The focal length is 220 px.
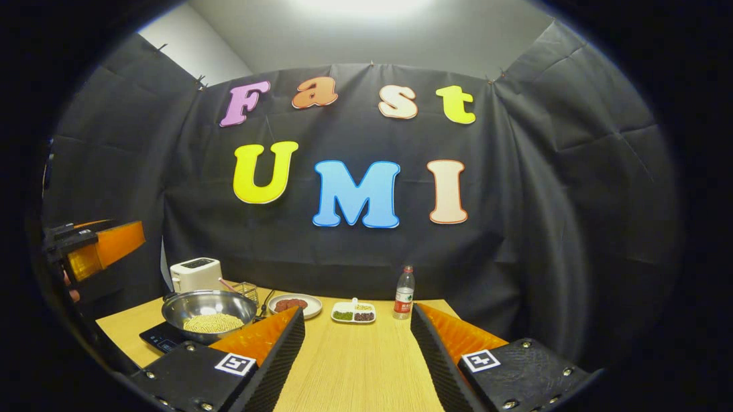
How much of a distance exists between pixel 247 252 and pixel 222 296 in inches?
15.58

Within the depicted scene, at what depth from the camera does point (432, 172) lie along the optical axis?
2.842 ft

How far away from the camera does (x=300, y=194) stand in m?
0.881

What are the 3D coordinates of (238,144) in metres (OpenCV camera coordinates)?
(-0.619, -0.356, 0.887)

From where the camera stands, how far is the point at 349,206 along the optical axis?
86.7 cm

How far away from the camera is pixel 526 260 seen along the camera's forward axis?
0.661m

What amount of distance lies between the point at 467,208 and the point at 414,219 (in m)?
0.239

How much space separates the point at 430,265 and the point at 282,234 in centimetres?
64.5

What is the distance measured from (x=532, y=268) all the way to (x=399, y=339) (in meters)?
0.583

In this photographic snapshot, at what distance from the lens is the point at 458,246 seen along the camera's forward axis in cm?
83.0

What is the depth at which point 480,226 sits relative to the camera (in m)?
0.829

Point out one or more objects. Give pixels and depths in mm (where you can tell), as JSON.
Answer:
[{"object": "wooden table", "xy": [353, 383], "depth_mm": 321}, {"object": "wire basket", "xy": [248, 291]}, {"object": "pot", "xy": [208, 310]}, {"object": "divided dish", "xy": [354, 313], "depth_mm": 675}, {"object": "cooktop", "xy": [157, 339]}, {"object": "bottle", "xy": [403, 293], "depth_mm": 666}]

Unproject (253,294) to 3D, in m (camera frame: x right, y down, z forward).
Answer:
(-0.416, 0.365, 0.654)

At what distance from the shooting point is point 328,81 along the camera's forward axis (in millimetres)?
951

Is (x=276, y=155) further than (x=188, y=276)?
Yes

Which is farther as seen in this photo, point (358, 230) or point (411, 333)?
point (358, 230)

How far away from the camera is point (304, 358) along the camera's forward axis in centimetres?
40.8
